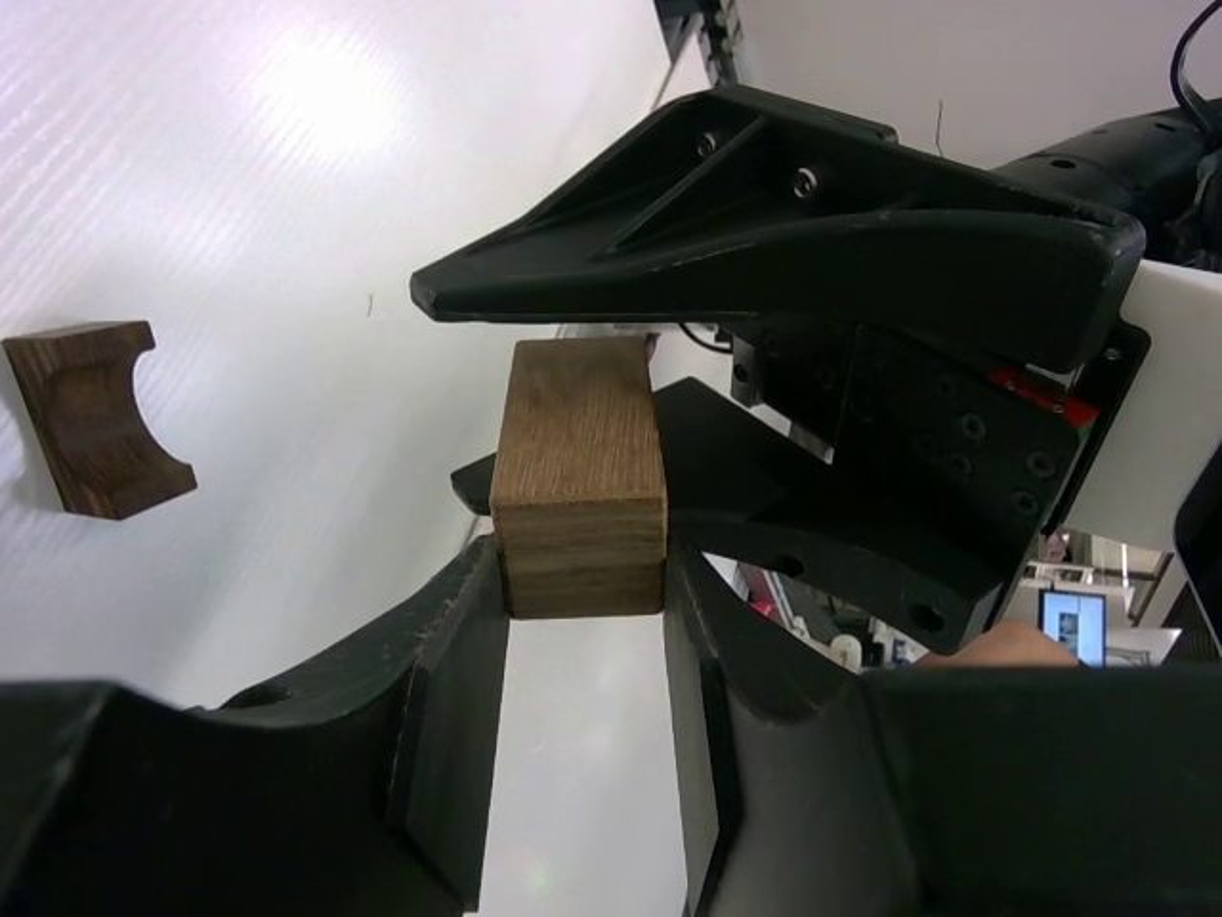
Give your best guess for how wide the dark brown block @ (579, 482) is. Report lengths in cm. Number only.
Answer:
2.9
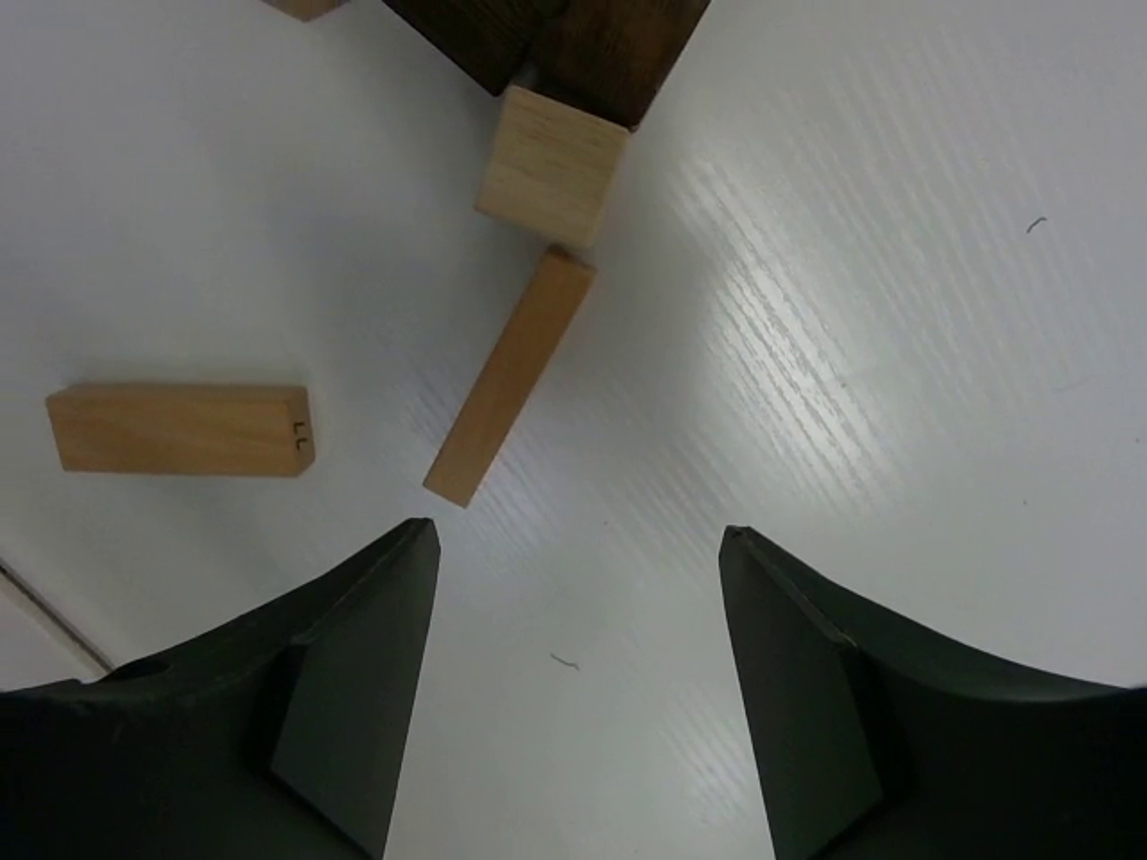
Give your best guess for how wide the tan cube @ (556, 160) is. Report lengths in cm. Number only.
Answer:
2.7
